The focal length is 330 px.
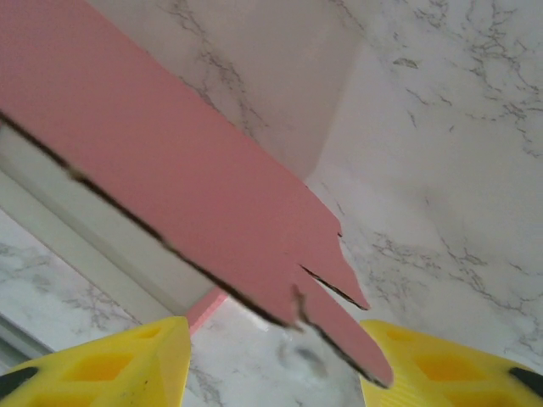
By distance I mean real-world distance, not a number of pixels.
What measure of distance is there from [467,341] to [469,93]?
160 mm

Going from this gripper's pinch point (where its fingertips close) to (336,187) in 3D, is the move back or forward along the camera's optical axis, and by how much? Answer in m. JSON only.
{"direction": "forward", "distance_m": 0.122}

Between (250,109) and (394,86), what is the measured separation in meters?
0.090

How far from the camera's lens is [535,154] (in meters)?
0.200

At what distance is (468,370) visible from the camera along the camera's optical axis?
66 millimetres

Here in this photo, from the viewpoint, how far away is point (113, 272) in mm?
240

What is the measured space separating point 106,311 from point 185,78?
17.7cm

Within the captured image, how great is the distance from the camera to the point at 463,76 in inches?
7.80

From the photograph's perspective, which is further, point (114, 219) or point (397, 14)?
point (114, 219)

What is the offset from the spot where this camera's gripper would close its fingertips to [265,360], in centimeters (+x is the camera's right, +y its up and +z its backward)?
(-0.4, -7.4, -14.4)

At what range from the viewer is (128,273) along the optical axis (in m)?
0.239

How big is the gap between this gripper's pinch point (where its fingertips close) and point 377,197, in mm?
144

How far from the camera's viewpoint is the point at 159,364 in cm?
7.1

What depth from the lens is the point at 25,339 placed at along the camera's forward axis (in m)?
0.258

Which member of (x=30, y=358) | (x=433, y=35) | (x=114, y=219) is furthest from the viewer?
(x=30, y=358)

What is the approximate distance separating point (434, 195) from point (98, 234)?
230mm

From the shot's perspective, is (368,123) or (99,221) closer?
(368,123)

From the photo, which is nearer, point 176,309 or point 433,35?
point 433,35

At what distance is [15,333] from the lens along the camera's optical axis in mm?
258

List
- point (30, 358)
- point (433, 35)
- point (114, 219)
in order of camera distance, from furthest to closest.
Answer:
point (30, 358)
point (114, 219)
point (433, 35)

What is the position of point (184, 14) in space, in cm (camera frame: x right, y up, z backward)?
(-5.5, 12.1, -21.0)

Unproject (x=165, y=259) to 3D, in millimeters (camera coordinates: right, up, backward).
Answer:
(-75, -38, -235)

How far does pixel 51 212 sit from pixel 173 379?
211 millimetres

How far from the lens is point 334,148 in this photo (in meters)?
0.212

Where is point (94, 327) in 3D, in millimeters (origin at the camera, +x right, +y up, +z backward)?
(-133, -91, -249)

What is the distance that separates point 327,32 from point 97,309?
24.9cm

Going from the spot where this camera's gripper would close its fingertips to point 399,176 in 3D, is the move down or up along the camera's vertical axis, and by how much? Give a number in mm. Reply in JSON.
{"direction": "up", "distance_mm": 55}
